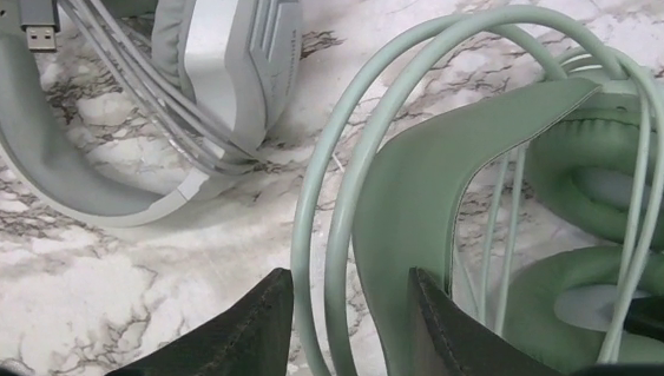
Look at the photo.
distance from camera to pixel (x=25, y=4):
273 mm
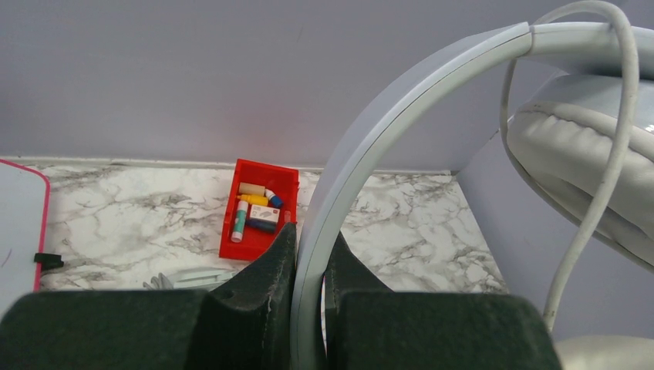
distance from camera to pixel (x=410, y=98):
83 mm
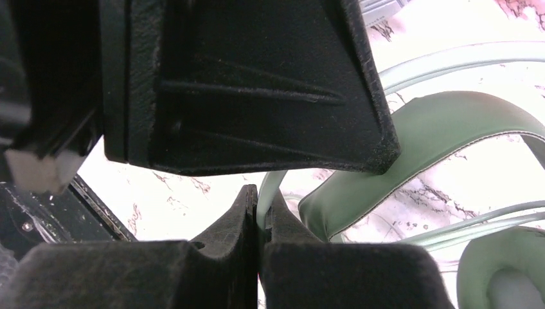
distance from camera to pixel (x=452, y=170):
303 mm
